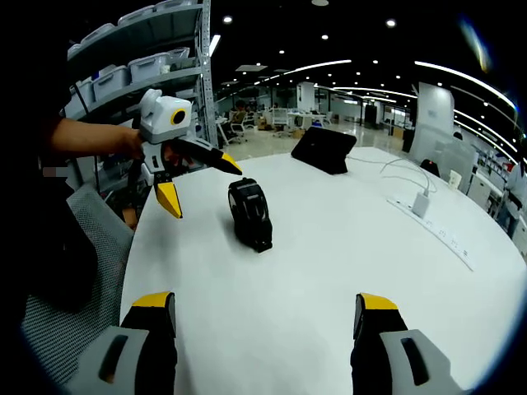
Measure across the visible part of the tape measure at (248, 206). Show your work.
True span: about 11.1 cm
Opposite edges: (242, 179), (258, 252)
Span in pixels = sqrt((258 - 242)^2 + (252 - 179)^2) = 75 px
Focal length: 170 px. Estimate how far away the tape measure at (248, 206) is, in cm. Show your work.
Distance = focal length * true span / span in pixels = 170 * 11.1 / 75 = 25.2 cm
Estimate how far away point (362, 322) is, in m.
0.069
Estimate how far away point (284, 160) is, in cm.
60.8
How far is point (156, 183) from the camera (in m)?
0.189
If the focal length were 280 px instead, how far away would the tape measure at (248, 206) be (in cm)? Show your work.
Distance = focal length * true span / span in pixels = 280 * 11.1 / 75 = 41.4 cm
